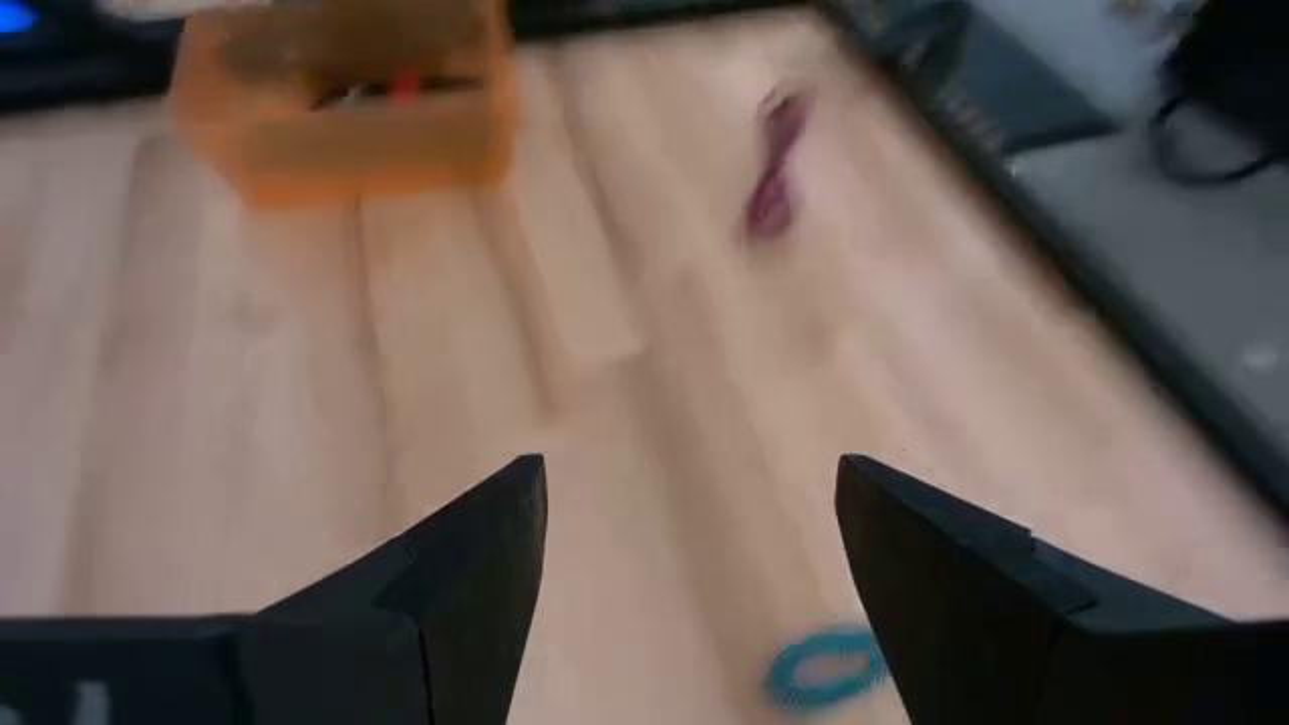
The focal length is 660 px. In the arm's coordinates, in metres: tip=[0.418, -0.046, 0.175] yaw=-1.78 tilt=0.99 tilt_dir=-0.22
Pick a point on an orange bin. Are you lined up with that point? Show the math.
Orange bin: at (345, 121)
Where the gripper would land if it went straight down: (660, 690)
Gap right in the image: about -0.168 m
Gap up in the image: about 0.266 m
Image right, in the arm's axes = (cos(yaw), sin(yaw)) = (cos(-1.78), sin(-1.78)) = (-0.208, -0.978)
Image up, in the arm's axes = (-sin(yaw), cos(yaw)) = (0.978, -0.208)
Move = gap right * image right + gap up * image up = -0.168 * (-0.208, -0.978) + 0.266 * (0.978, -0.208) = (0.295, 0.109) m
New position = tip + move = (0.418, -0.046) + (0.295, 0.109) = (0.713, 0.063) m
Length of the move = sqrt(0.295^2 + 0.109^2) = 0.314 m
Lined up (within 0.02 m)? 0.314 >= 0.02, so no
